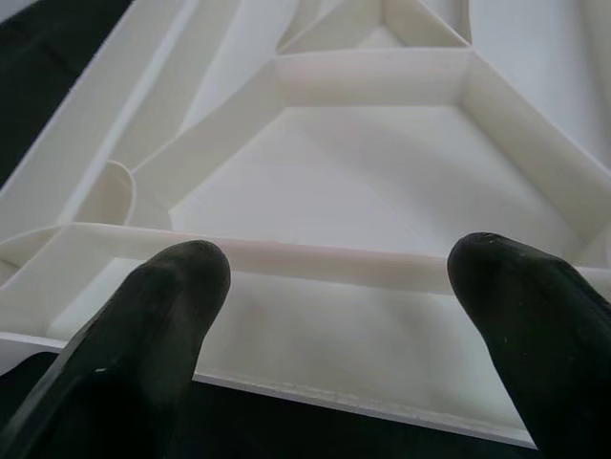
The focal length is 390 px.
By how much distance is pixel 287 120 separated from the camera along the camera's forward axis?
208mm

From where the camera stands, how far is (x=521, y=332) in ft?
0.242

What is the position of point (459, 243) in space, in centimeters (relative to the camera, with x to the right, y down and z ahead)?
(3.8, 0.4, 9.8)

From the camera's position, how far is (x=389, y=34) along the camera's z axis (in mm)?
230

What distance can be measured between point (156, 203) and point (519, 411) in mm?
161

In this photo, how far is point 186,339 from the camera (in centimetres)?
7.5

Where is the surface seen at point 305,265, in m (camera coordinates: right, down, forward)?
(-0.001, 0.013, 0.139)

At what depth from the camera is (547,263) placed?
7.3 cm

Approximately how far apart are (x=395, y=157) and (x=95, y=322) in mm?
148

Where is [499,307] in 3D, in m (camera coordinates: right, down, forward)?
(0.040, 0.016, 0.082)

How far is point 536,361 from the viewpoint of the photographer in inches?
2.74

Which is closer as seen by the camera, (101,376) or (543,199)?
(101,376)

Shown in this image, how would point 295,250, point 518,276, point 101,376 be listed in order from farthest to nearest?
point 295,250
point 518,276
point 101,376

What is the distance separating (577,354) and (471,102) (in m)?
0.151

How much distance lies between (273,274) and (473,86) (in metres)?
0.127

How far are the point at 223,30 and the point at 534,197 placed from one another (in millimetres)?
211

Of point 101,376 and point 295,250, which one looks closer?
point 101,376

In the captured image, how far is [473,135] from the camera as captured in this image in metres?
0.180

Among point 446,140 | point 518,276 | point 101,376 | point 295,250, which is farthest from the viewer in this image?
point 446,140

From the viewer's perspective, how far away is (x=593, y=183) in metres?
0.135

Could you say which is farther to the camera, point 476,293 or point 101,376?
point 476,293

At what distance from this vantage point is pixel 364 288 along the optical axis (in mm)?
141

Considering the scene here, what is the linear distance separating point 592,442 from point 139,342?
70 millimetres
